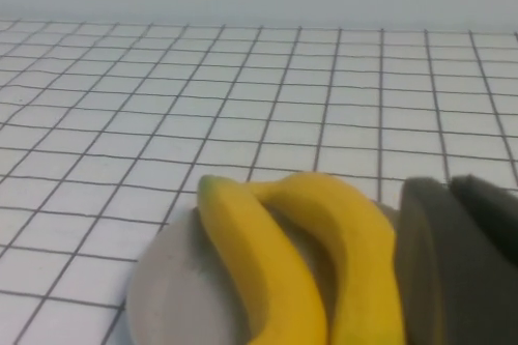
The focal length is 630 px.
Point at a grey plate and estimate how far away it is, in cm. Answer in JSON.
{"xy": [182, 300], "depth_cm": 36.6}
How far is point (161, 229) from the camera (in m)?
0.431
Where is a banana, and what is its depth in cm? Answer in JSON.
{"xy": [271, 278], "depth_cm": 32.0}
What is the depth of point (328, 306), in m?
0.346
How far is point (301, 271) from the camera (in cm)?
32.6
